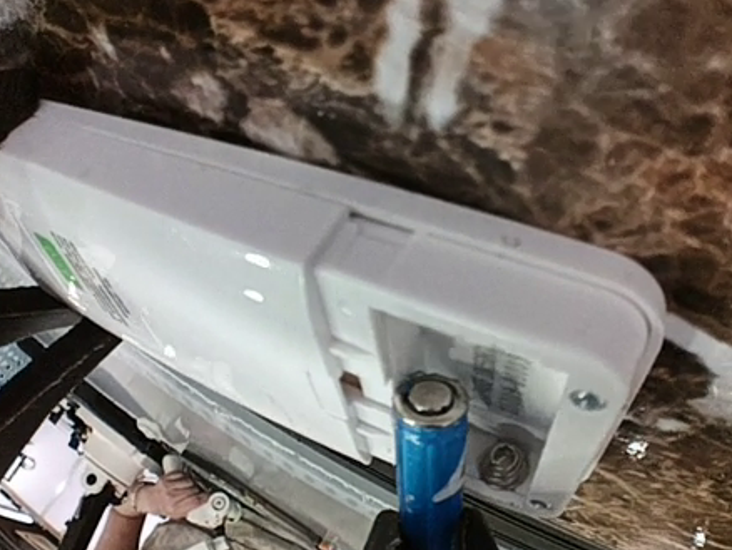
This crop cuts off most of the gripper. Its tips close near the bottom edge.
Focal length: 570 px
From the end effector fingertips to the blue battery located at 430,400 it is 0.041 metres.
